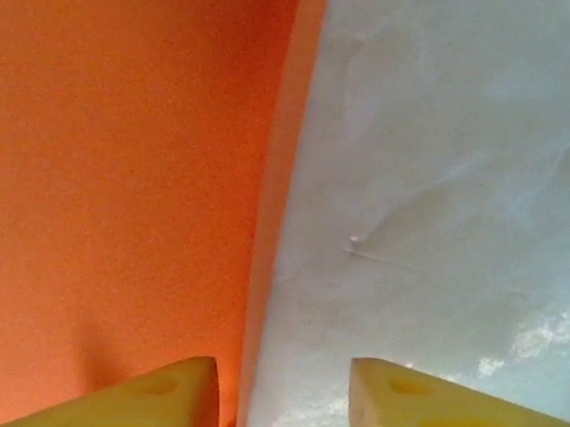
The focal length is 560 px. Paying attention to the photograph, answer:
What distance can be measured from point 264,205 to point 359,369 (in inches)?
1.43

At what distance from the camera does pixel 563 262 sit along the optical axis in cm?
10.2

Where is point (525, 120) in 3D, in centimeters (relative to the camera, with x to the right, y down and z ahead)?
(4.2, -1.6, 9.7)

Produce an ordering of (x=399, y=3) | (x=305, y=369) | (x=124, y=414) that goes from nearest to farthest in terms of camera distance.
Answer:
1. (x=124, y=414)
2. (x=399, y=3)
3. (x=305, y=369)

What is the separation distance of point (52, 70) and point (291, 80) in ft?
0.15

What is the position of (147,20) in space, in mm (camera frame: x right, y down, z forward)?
(-25, -36, 101)

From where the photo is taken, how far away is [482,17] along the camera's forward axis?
94 millimetres

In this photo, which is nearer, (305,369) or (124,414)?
(124,414)

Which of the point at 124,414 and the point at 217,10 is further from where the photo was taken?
the point at 217,10

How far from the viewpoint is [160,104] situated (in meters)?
0.10

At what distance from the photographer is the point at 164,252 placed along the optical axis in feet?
0.37

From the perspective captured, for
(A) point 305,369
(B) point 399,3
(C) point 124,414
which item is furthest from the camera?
(A) point 305,369

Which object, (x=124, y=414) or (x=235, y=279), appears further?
(x=235, y=279)

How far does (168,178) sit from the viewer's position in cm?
10.9

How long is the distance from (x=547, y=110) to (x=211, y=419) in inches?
2.97

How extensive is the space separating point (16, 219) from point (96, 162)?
0.02m

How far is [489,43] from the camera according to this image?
0.09 metres

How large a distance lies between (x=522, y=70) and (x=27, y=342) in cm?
11.5

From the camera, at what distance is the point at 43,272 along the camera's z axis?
0.12 metres

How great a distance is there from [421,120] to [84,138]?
6.5 cm

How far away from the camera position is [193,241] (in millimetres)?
112

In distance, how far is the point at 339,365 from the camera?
0.12 m

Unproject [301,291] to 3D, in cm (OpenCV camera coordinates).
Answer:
(0.3, 1.5, 11.2)
